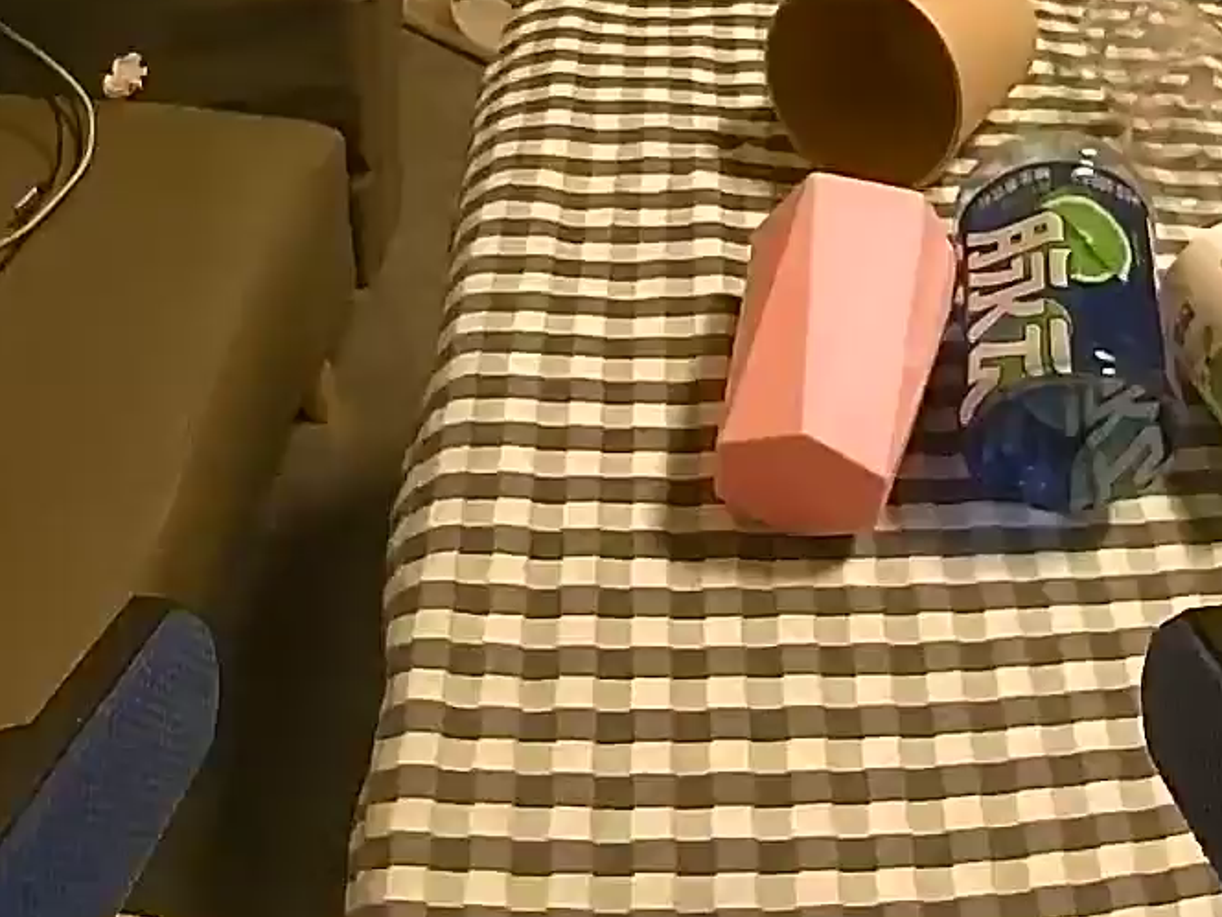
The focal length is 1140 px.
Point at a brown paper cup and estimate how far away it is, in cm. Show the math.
Position in the image: (900, 54)
Edges: (778, 111), (1036, 30)
Span in pixels = √((1036 - 778)² + (111 - 30)²) = 270 px
Real span ≈ 11.0 cm
Depth = focal length · real span / span in pixels = 1140 · 11.0 / 270 = 46.4 cm
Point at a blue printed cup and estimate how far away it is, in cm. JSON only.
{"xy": [1059, 317], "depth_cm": 30.3}
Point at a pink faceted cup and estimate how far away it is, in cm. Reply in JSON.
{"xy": [832, 354], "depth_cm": 30.7}
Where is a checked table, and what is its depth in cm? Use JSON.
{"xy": [900, 873], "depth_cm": 25.3}
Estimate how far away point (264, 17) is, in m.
0.780
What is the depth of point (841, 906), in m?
0.247
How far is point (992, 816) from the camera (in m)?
0.264
